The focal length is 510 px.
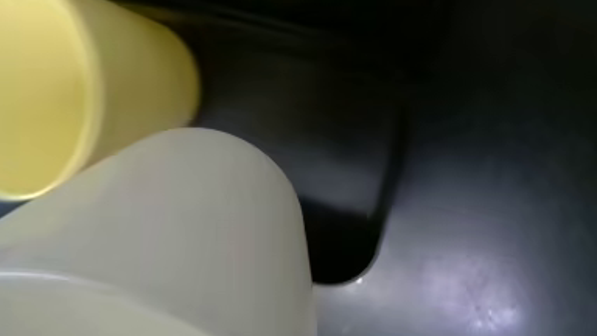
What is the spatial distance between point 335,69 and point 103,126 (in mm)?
98

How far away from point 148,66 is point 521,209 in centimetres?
15.2

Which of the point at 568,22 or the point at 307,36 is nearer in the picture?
the point at 568,22

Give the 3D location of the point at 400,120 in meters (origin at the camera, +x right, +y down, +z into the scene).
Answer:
(0.042, -0.019, 0.208)

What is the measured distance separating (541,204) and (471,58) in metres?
0.064

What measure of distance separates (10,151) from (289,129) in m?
0.106

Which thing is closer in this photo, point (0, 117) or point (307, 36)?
point (0, 117)

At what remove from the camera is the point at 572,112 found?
19.0 cm

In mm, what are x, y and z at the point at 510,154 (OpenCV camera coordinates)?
(84, -5, 198)

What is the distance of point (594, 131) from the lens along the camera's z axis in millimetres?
189

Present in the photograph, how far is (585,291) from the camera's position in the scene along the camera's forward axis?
0.653 ft

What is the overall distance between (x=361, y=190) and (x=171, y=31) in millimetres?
107

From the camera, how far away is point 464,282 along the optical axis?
212mm

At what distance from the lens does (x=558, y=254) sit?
0.655ft

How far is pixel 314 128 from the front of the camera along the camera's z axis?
0.220 m

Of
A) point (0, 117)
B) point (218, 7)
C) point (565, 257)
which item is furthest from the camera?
point (218, 7)

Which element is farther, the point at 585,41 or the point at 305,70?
the point at 305,70

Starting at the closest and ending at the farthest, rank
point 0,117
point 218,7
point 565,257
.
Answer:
point 0,117 < point 565,257 < point 218,7

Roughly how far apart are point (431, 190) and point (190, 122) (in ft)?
0.356

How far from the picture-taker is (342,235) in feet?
0.735

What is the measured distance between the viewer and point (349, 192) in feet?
0.722

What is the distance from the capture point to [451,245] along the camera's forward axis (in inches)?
8.30

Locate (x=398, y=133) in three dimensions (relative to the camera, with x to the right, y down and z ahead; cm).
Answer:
(4.1, -1.4, 20.9)
